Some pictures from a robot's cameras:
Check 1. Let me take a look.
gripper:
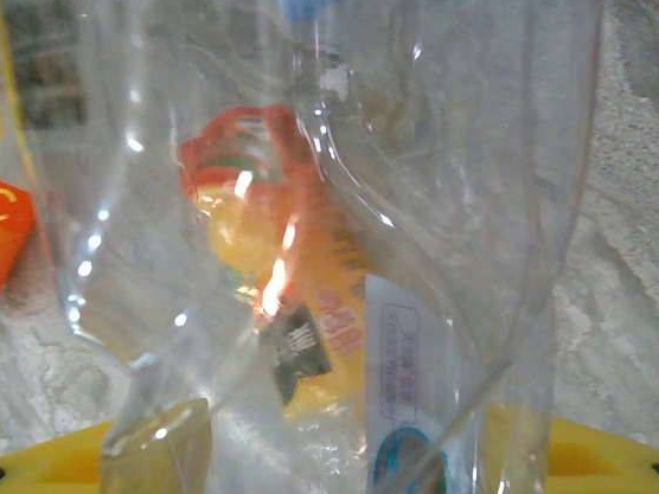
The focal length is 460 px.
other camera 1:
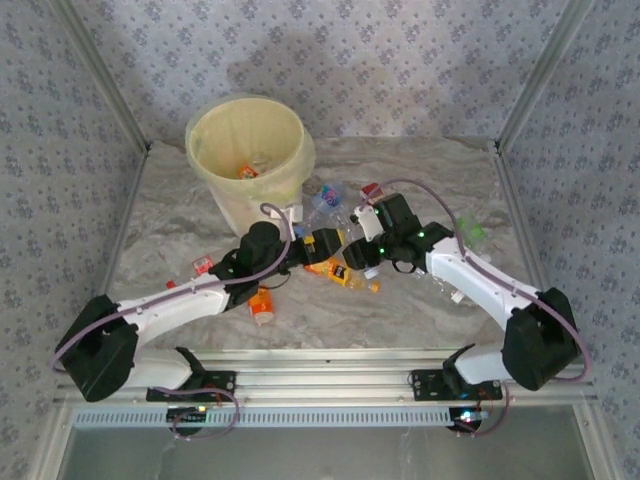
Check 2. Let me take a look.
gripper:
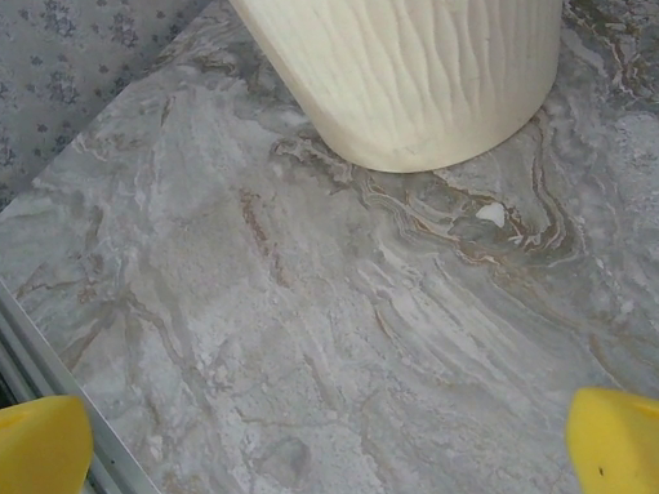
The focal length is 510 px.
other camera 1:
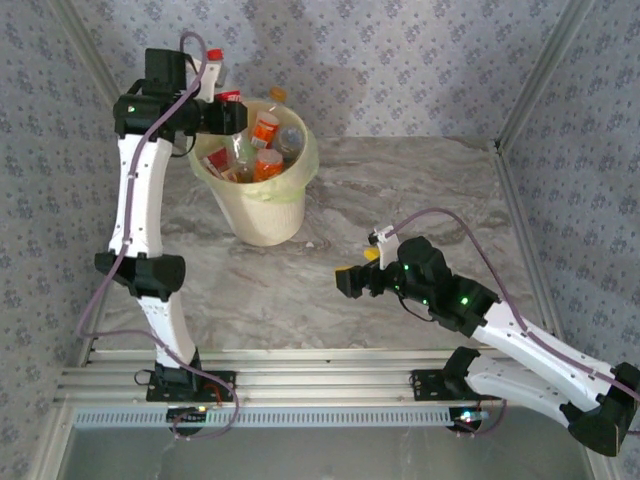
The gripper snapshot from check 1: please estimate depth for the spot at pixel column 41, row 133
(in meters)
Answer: ~0.281 meters
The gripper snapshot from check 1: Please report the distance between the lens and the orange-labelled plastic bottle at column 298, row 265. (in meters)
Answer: ~0.174 meters
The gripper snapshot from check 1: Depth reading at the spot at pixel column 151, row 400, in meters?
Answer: ~0.246 meters
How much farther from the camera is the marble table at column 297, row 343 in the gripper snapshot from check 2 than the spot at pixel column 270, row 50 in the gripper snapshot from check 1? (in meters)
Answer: 0.112 meters
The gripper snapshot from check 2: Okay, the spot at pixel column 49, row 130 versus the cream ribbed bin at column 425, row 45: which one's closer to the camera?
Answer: the cream ribbed bin at column 425, row 45
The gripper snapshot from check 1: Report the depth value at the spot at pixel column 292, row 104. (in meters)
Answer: ~0.245 meters
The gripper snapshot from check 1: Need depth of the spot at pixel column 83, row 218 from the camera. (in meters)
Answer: ~0.271 meters
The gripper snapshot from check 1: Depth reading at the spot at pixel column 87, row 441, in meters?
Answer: ~0.071 meters
